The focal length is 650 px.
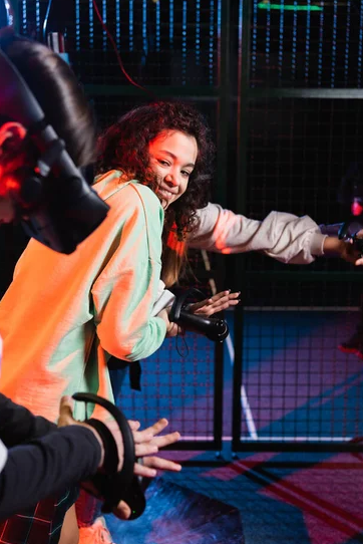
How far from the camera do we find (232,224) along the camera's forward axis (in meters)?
3.32

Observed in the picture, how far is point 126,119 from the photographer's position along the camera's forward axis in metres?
2.41

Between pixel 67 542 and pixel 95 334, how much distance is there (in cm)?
81

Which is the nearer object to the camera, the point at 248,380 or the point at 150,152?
the point at 150,152

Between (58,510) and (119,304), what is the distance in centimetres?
70

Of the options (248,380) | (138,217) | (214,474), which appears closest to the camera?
(138,217)

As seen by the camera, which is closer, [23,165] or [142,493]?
[23,165]

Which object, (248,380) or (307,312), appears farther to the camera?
(307,312)

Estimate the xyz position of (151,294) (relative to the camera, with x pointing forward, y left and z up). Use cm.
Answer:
(189, 9, -7)

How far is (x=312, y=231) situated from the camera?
326 centimetres

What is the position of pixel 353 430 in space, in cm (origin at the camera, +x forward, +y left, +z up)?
(475, -126, -115)

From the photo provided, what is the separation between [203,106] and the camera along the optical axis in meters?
8.59

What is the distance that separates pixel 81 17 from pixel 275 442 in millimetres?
3924

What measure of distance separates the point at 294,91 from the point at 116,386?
1.98m

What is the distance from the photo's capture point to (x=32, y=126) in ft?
3.72

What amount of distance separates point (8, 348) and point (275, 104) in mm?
7986

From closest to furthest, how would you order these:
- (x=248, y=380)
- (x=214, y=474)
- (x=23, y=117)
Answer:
(x=23, y=117), (x=214, y=474), (x=248, y=380)

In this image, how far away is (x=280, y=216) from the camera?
10.9 ft

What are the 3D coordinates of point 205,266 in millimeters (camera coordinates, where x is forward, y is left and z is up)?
(9020, -328, 77)

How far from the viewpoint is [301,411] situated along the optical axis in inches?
196

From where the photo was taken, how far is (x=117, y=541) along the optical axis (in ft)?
10.4

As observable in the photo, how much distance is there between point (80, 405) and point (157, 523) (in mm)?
1615

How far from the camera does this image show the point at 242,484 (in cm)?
379
